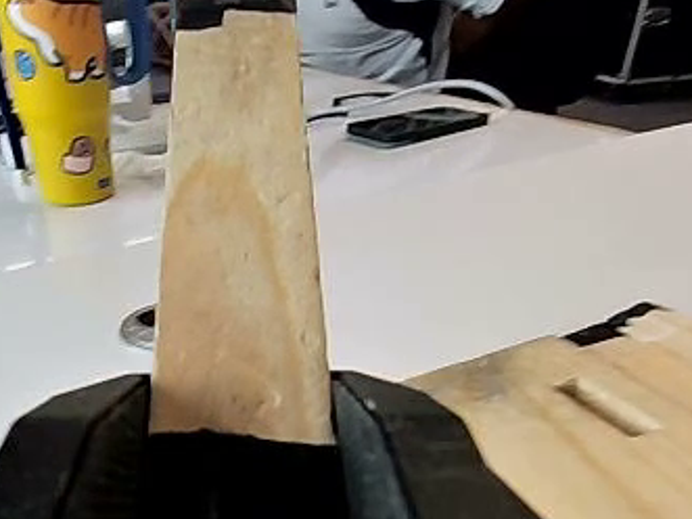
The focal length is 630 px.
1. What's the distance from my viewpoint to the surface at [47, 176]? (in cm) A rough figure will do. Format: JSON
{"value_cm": 55}
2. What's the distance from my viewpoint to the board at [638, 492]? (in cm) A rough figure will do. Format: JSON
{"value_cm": 22}
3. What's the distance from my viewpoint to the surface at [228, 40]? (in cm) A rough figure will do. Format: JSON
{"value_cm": 15}
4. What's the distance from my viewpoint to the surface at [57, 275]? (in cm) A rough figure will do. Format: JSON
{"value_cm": 42}
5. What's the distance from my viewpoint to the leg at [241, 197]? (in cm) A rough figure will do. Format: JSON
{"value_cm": 12}
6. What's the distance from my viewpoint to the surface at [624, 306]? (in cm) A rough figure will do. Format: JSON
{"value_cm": 39}
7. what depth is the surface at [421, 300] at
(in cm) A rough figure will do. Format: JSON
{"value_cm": 39}
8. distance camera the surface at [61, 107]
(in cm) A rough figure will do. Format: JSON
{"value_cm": 52}
